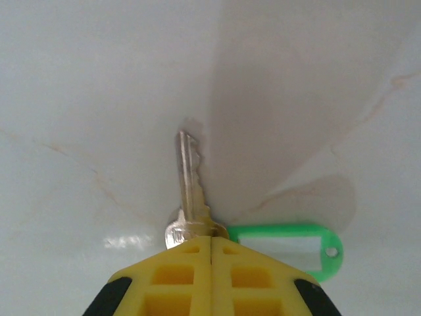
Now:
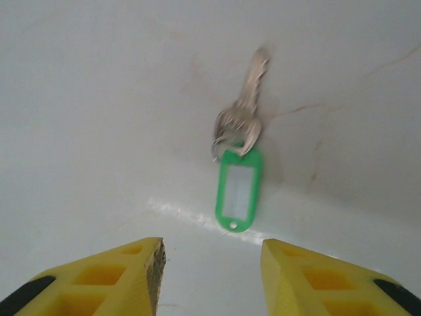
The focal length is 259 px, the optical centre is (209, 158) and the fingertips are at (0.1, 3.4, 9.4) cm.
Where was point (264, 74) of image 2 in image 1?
[200, 163]
